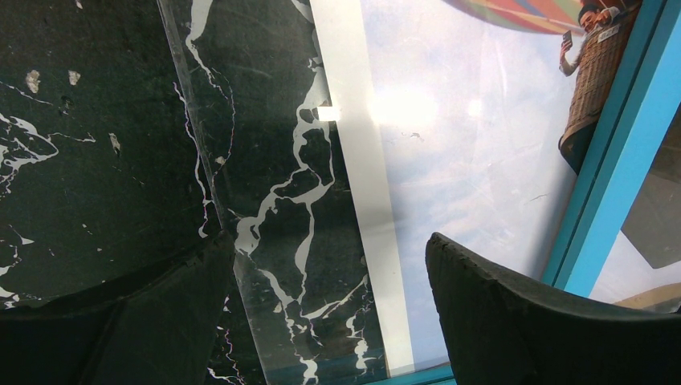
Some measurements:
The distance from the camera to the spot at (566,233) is 0.18 meters.
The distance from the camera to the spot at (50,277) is 0.14 meters.
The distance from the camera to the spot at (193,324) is 0.11 meters.
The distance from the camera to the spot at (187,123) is 0.13 meters.
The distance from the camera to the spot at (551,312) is 0.06 meters.
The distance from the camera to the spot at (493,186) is 0.17 meters.
